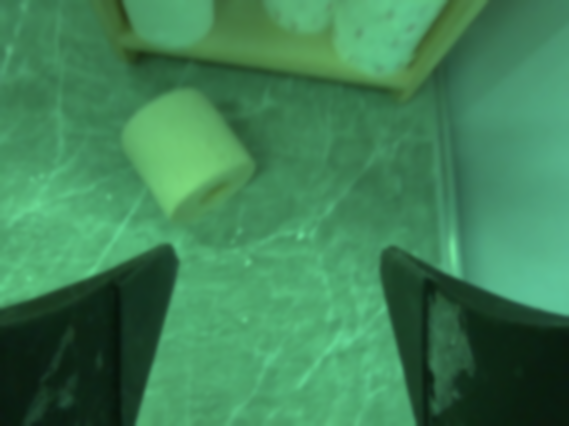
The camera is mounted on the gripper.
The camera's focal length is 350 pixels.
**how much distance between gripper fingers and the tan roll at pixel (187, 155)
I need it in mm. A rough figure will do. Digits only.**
240

